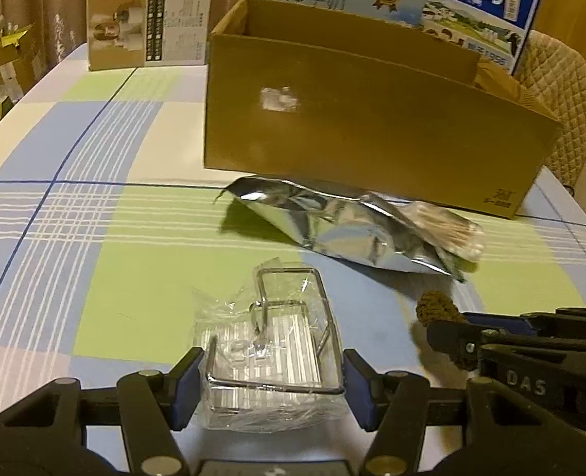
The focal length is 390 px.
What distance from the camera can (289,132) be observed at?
1.035ft

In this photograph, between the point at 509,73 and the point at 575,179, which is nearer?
the point at 509,73

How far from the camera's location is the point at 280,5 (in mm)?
410

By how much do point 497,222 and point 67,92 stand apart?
1.800ft

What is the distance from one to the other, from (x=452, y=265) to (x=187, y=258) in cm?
18.1

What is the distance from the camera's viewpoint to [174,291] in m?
0.24

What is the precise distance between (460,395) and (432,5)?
69.1 cm

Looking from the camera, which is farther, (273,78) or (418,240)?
(273,78)

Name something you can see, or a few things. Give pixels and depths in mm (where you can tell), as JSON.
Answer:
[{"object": "hair tie", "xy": [436, 303]}, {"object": "quilted chair", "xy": [563, 91], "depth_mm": 703}, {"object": "cardboard box", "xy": [362, 133], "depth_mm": 314}, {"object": "white carton", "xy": [151, 24], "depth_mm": 465}, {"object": "clear plastic bag", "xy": [274, 349]}]

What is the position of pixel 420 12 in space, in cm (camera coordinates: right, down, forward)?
(21.6, -37.9, 53.6)

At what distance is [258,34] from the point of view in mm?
436

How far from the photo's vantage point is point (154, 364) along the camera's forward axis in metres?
0.20

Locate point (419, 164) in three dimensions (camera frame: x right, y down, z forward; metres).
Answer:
(0.116, -0.068, 0.336)

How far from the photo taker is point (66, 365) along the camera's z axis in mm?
182

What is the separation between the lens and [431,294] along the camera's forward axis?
0.23 m

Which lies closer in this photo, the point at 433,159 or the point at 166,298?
the point at 166,298

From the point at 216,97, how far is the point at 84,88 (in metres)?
0.28

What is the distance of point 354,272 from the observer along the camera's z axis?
27.9cm
